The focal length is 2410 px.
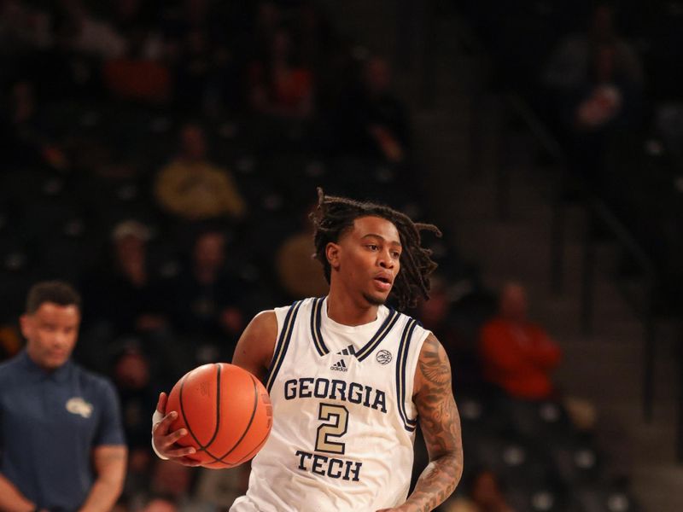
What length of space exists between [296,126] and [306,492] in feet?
38.8

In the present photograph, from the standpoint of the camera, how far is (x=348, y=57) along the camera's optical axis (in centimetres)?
2014

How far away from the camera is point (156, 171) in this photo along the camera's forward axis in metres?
17.3

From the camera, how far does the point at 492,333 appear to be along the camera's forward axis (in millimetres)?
16490

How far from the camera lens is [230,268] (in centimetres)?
1617

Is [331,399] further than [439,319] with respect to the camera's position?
No

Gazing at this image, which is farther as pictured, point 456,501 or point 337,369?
point 456,501

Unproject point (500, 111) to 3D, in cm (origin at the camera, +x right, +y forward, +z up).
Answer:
(139, 2107, 126)

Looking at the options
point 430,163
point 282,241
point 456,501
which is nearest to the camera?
point 456,501

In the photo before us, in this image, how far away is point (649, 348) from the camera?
56.3ft

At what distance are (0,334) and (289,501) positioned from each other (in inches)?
228

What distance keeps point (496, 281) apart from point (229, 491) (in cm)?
559

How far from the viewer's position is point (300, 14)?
67.6ft

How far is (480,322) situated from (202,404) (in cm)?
986

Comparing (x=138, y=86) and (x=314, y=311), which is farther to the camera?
(x=138, y=86)

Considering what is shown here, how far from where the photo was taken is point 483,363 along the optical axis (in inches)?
647

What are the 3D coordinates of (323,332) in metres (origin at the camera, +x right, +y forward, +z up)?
(-0.06, 8.25, -0.26)

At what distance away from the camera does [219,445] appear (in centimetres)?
765

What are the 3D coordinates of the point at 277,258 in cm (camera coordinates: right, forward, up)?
(-44, 1655, -2)

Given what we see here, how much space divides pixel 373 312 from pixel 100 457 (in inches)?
91.4

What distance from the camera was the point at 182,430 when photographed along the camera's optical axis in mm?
7547

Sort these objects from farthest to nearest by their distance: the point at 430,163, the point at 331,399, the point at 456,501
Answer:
the point at 430,163 > the point at 456,501 > the point at 331,399

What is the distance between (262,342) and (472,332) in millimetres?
8997
